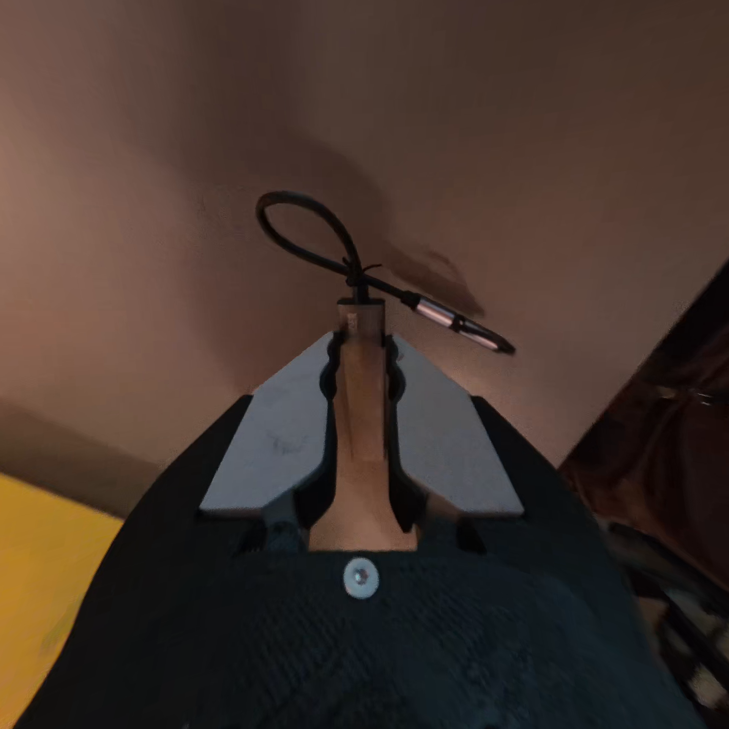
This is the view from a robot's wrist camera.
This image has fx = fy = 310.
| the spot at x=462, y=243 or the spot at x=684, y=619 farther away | The spot at x=684, y=619. |
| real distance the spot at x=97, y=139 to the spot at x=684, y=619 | 181.0 centimeters. |
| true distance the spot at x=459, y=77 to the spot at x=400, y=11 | 3.6 centimeters. |
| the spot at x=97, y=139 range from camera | 14.3 centimeters. |
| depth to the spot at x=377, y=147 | 14.9 centimeters. |
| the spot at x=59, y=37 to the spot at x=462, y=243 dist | 20.1 centimeters. |
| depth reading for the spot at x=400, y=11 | 13.3 centimeters. |
